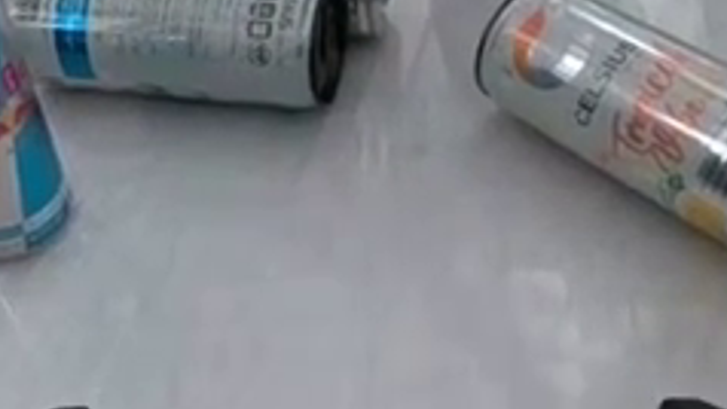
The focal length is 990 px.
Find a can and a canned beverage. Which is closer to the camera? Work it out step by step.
Can: at (206, 38), depth ≈ 42.9 cm
Canned beverage: at (722, 144), depth ≈ 34.2 cm
Compare the depths: 34.2 < 42.9
Closer to the camera: canned beverage
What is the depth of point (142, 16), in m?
0.439
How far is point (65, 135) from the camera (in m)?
0.473
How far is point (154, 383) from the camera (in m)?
0.370
